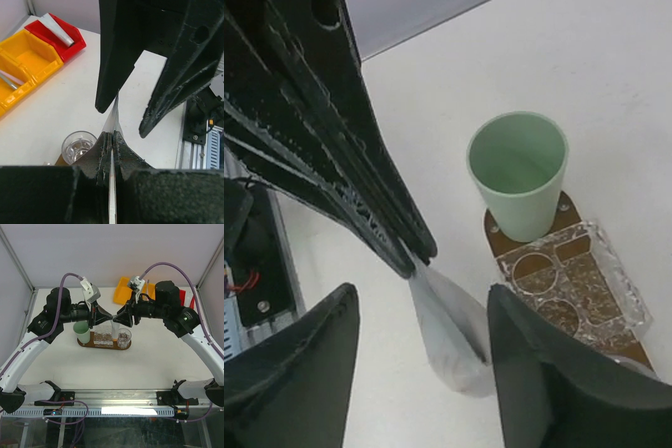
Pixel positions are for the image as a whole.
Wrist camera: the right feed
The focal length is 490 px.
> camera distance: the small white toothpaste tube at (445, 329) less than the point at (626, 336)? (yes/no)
Yes.
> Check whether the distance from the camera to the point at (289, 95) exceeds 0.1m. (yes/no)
Yes.
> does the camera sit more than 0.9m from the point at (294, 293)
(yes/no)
No.
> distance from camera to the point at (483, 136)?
0.447m.
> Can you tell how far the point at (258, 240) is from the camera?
0.585m.
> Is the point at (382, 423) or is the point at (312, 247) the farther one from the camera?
The point at (312, 247).
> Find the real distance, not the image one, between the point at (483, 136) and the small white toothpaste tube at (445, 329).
0.303m.
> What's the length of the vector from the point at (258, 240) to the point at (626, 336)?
0.427m.
